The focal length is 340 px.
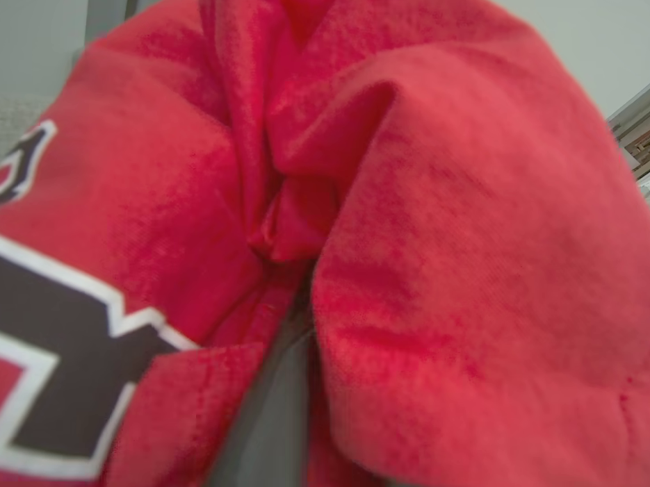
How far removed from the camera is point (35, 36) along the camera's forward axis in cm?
37.1

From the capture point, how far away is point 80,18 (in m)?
0.374

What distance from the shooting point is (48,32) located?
1.222ft

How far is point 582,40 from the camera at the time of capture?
0.586 meters

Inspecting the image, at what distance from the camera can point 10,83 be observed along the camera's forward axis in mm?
395
